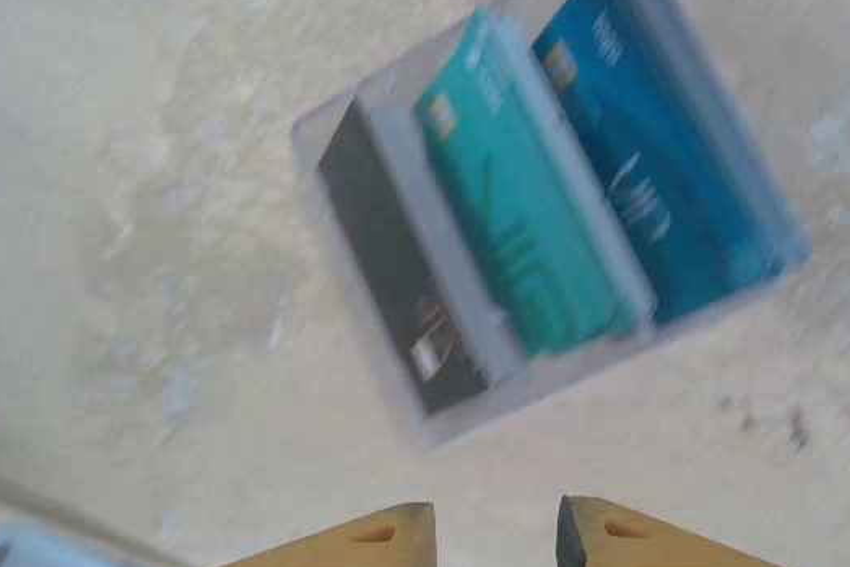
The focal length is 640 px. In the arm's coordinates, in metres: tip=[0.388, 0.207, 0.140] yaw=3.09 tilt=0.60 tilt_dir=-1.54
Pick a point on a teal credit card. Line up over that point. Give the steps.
Teal credit card: pixel (545, 238)
Where the gripper would land: (523, 445)
Error right in the image ≈ 0.007 m
Error up in the image ≈ 0.059 m
Image right, in the arm's axes = (cos(yaw), sin(yaw)) = (cos(3.09), sin(3.09)) = (-0.999, 0.052)
Image up, in the arm's axes = (-sin(yaw), cos(yaw)) = (-0.052, -0.999)
Move = error right × image right + error up × image up = 0.007 × (-0.999, 0.052) + 0.059 × (-0.052, -0.999) = (-0.010, -0.059) m
Target = tip + move = (0.388, 0.207) + (-0.010, -0.059) = (0.378, 0.148) m
Length of the move = √((-0.010)² + (-0.059)²) = 0.060 m
Lined up before moving (within 0.02 m)? 0.060 ≥ 0.02, so no
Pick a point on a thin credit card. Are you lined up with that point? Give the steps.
Thin credit card: pixel (701, 246)
Where the gripper would land: (523, 445)
Error right in the image ≈ 0.045 m
Error up in the image ≈ 0.054 m
Image right, in the arm's axes = (cos(yaw), sin(yaw)) = (cos(3.09), sin(3.09)) = (-0.999, 0.052)
Image up, in the arm's axes = (-sin(yaw), cos(yaw)) = (-0.052, -0.999)
Move = error right × image right + error up × image up = 0.045 × (-0.999, 0.052) + 0.054 × (-0.052, -0.999) = (-0.048, -0.052) m
Target = tip + move = (0.388, 0.207) + (-0.048, -0.052) = (0.340, 0.155) m
Length of the move = √((-0.048)² + (-0.052)²) = 0.071 m
Lined up (within 0.02 m)? 0.071 ≥ 0.02, so no
